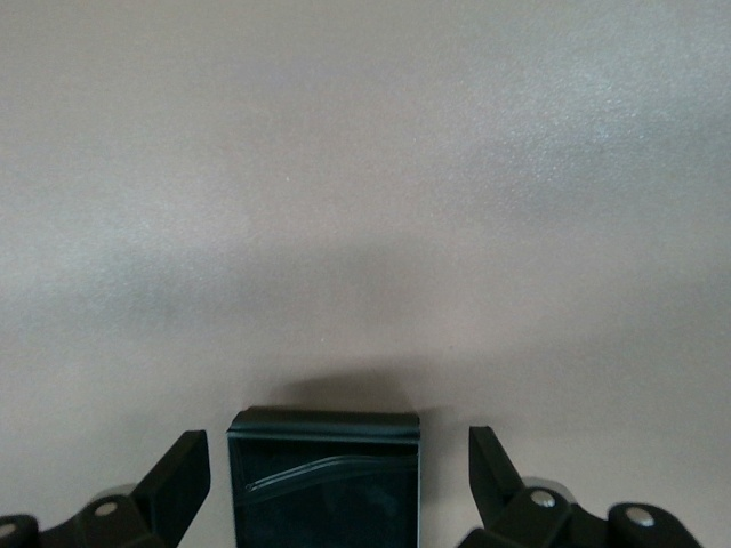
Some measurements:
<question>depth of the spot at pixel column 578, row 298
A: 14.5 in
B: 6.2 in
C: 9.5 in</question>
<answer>B: 6.2 in</answer>
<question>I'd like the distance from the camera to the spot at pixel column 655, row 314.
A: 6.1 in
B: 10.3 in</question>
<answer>A: 6.1 in</answer>
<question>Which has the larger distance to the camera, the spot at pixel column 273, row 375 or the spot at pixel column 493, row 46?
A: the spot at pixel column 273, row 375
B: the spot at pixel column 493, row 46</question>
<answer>A: the spot at pixel column 273, row 375</answer>
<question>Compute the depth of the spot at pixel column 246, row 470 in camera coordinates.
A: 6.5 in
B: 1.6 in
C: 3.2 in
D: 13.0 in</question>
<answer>A: 6.5 in</answer>
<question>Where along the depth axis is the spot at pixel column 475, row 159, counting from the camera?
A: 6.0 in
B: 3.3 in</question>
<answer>A: 6.0 in</answer>
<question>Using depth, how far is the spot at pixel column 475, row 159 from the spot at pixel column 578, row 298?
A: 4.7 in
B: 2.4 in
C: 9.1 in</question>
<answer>B: 2.4 in</answer>
